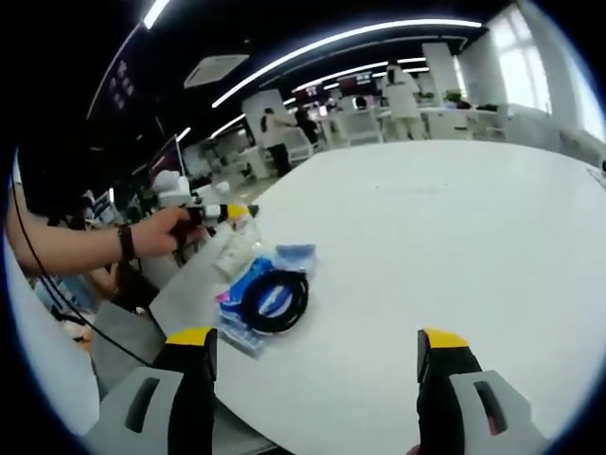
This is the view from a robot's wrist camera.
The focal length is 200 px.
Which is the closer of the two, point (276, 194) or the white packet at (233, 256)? The nearer one is the white packet at (233, 256).
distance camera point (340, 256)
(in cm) 36.2 cm, roughly.
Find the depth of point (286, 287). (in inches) About 12.5 in from the camera.
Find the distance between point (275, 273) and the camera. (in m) Looks like 0.329 m.
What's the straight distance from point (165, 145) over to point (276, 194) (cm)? Just about 49.7 cm.
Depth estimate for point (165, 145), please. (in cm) Depth: 53.6 cm.
